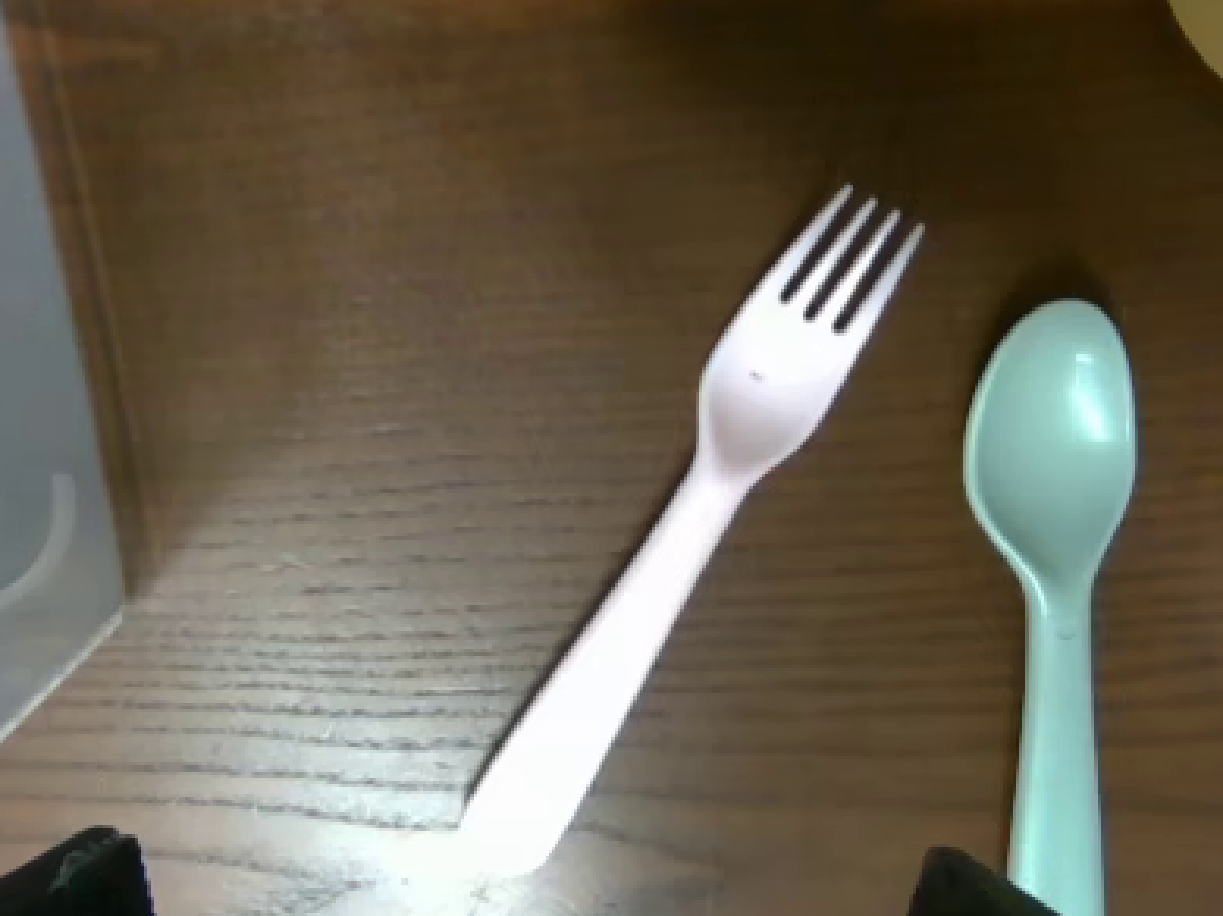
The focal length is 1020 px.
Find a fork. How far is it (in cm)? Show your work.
Pixel: (807, 321)
Opposite edges: (485, 869), (873, 203)
Size in the image = √((873 - 485)² + (869 - 203)²) = 771 px
True size ≈ 16.5 cm
Depth = focal length × true size / size in the image = 1020 × 16.5 / 771 = 21.8 cm
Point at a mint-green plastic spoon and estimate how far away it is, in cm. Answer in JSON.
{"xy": [1048, 434], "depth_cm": 19.7}
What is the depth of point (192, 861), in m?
0.240
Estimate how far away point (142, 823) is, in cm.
23.8
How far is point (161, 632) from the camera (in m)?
0.226
